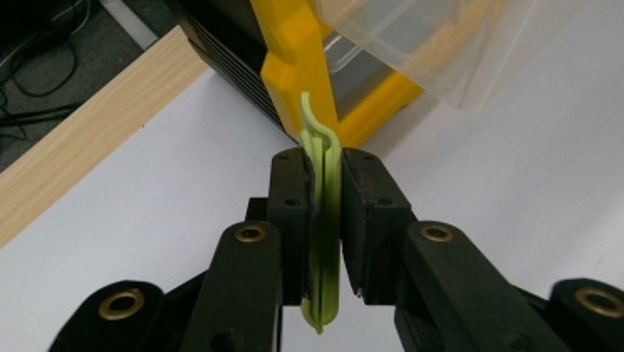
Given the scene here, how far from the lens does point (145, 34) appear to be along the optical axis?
130.3 centimetres

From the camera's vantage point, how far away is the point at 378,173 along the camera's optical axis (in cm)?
9.4

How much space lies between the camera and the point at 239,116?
0.927ft

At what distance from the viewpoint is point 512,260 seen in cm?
20.8

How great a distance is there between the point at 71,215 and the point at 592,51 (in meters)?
0.392

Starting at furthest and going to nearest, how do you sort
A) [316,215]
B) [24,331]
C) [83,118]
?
[83,118] → [24,331] → [316,215]

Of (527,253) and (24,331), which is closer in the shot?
(527,253)

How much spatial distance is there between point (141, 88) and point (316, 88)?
0.254 m

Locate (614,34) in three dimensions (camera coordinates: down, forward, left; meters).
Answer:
(-0.097, 0.257, -0.208)

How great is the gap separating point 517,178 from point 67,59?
1624mm

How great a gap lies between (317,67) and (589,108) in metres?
0.193

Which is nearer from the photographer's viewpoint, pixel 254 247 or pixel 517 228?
pixel 254 247

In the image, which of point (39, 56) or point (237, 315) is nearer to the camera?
point (237, 315)

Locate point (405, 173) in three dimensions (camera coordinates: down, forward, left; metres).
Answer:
(-0.002, 0.240, -0.060)

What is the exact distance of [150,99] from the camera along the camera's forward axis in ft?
1.116

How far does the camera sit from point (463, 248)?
0.230 ft

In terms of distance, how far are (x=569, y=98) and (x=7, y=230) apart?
45.2cm

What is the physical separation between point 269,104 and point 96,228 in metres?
0.161

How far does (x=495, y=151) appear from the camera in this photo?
0.236 metres

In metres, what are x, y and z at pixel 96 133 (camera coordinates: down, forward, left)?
(-0.041, 0.336, 0.204)

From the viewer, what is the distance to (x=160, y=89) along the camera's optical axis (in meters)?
0.343

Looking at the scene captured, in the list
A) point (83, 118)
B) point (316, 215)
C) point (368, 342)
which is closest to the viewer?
point (316, 215)

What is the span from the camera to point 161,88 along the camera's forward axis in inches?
13.55
